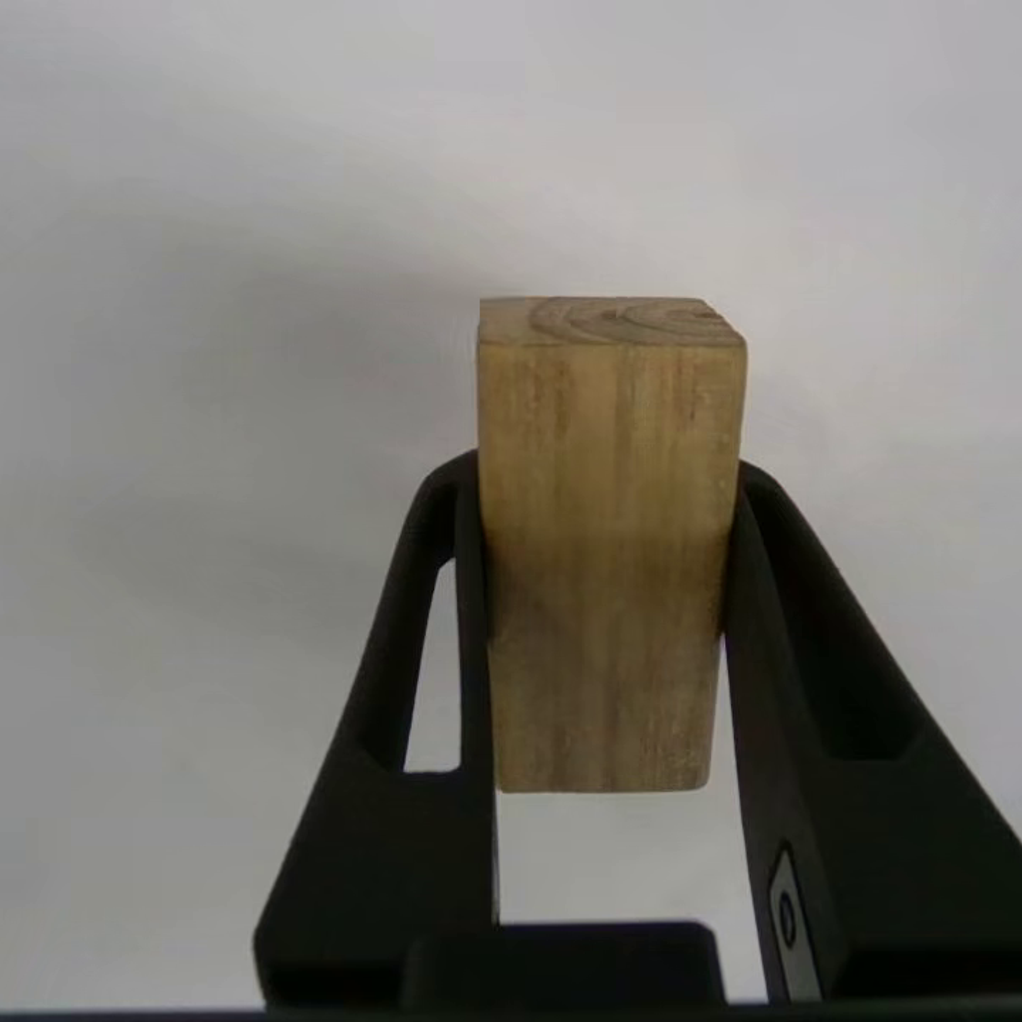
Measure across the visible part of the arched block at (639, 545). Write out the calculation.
True size: about 2.8 cm
Edge pixels: (487, 545), (727, 545)
Size in pixels = 727 - 487 = 240 px
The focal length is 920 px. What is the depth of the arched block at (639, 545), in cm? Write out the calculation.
Distance from the camera = focal length * true size / size in pixels = 920 * 2.8 / 240 = 10.7 cm
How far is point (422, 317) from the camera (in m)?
0.178
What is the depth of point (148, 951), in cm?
21.8
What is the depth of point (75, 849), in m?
0.206
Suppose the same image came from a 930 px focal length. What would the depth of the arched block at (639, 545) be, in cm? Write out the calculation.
Distance from the camera = focal length * true size / size in pixels = 930 * 2.8 / 240 = 10.8 cm
